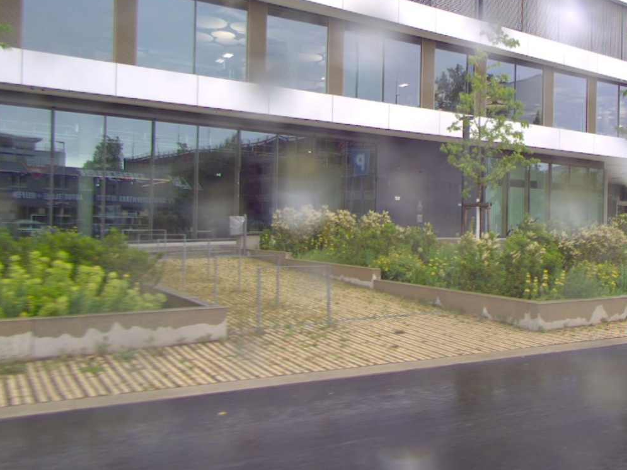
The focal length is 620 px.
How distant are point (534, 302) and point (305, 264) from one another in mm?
6819

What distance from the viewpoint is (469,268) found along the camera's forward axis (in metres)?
9.93

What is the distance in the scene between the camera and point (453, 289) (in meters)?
9.66

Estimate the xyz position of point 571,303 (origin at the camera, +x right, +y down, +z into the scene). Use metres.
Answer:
(3.71, 0.95, 8.54)

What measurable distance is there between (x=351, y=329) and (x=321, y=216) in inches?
364

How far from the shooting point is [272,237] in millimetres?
16930

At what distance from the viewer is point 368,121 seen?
26.0 meters

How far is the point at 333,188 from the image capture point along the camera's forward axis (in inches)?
1565

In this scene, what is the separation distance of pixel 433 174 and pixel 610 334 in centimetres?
2143

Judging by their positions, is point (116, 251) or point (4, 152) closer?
point (116, 251)

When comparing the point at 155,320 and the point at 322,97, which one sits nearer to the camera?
the point at 155,320

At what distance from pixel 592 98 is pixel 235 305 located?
1167 inches

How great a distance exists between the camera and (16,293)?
24.7 feet

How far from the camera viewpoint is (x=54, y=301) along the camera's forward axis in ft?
22.6

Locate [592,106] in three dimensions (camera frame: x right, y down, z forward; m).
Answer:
(15.41, -6.85, 32.65)

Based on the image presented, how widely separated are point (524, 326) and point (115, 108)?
60.5ft

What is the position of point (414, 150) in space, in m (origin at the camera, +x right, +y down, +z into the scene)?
(4.78, -3.85, 28.85)

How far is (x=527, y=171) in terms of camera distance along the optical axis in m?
41.6

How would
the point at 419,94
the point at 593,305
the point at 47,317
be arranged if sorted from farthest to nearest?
the point at 419,94
the point at 593,305
the point at 47,317

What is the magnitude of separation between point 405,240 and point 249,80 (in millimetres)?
12885

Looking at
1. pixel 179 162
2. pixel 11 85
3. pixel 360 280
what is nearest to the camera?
pixel 360 280

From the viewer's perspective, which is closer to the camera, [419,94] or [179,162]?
[419,94]

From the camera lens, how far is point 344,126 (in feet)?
89.3
